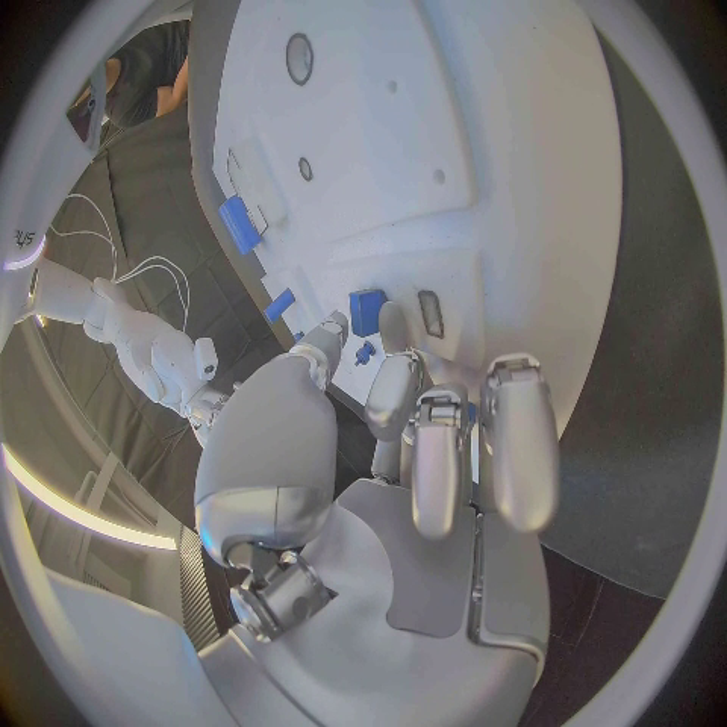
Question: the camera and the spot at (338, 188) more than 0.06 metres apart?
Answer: yes

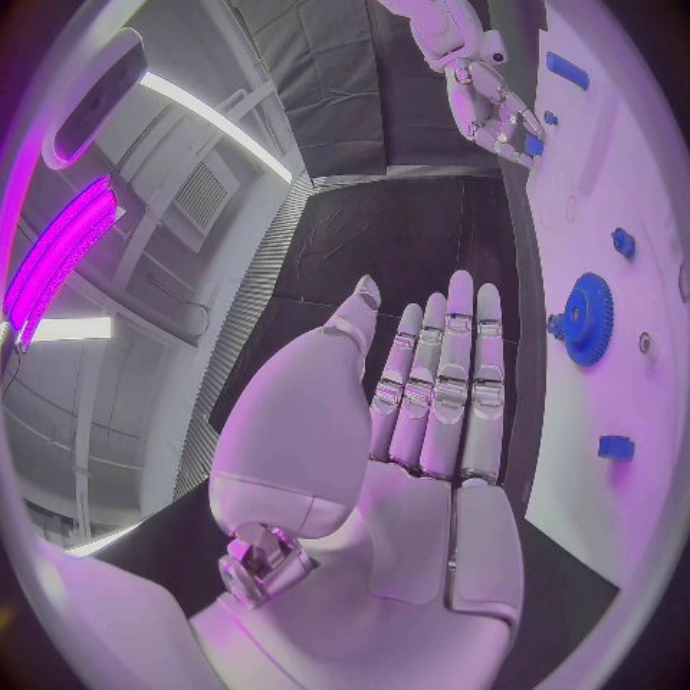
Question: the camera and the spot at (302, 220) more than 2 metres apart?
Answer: no

